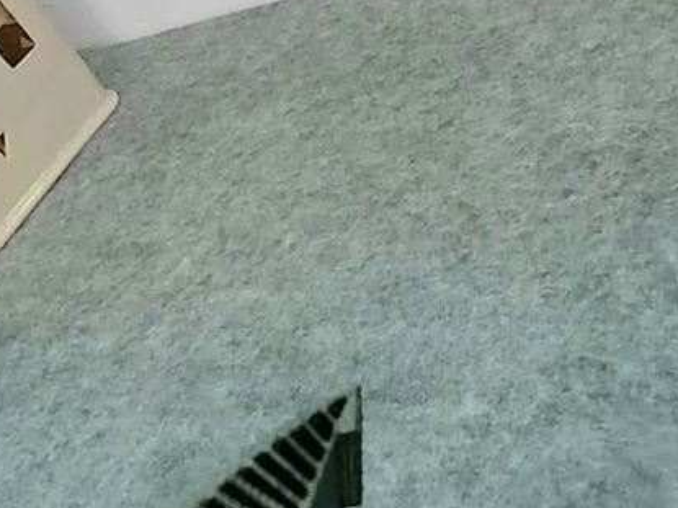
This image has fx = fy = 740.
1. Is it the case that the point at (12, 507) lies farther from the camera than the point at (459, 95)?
no
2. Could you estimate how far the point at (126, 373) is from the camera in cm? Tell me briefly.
Estimated at 29.2 cm.
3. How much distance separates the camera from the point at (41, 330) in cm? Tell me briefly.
Estimated at 33.6 cm.
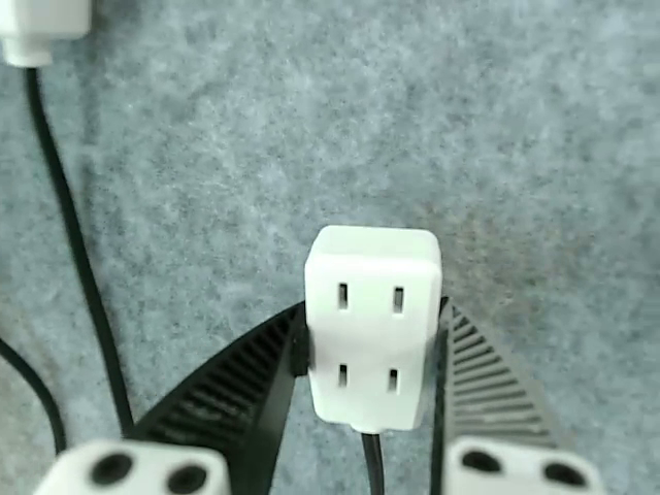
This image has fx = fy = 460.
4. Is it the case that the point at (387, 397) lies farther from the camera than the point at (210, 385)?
yes
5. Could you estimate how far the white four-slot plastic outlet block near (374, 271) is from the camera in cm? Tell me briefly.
Estimated at 10.3 cm.
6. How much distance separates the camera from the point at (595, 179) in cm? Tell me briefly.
Estimated at 11.7 cm.
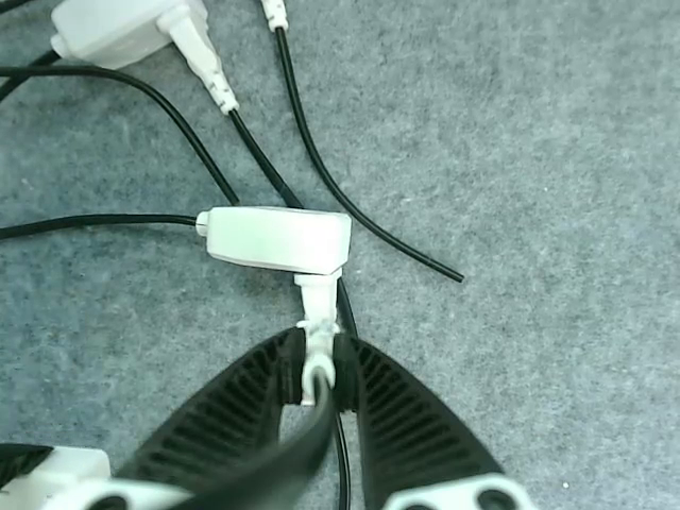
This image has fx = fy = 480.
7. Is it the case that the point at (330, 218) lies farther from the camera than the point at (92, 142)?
no
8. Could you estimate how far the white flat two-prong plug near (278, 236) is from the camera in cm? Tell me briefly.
Estimated at 16.6 cm.
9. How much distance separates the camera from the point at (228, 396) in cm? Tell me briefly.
Estimated at 9.9 cm.
